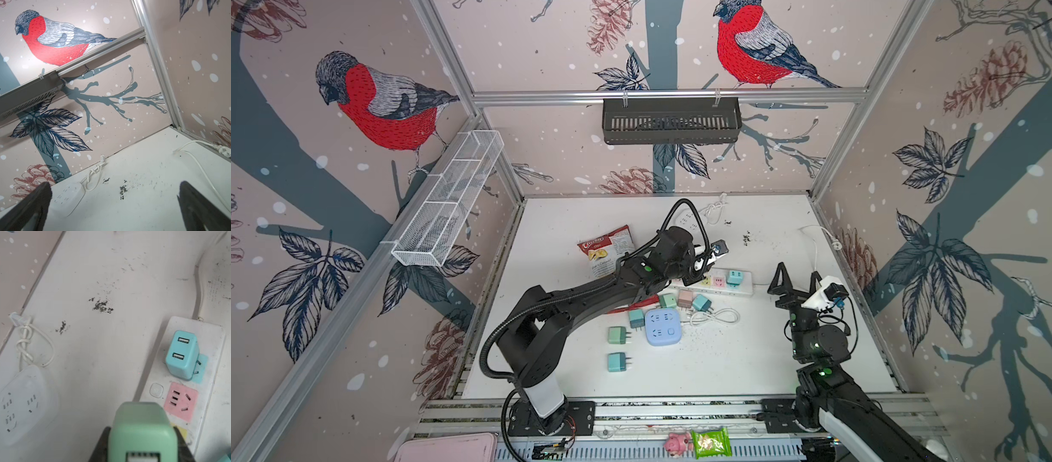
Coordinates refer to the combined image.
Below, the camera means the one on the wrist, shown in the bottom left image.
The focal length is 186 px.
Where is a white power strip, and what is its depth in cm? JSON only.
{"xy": [215, 345], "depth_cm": 23.3}
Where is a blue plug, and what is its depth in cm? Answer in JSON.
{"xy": [180, 354], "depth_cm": 19.5}
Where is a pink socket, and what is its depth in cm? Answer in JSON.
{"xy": [182, 401], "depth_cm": 21.8}
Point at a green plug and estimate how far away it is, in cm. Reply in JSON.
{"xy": [140, 426], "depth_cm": 7.2}
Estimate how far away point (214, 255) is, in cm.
32.8
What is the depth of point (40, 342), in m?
0.38
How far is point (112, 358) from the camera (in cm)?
31.0
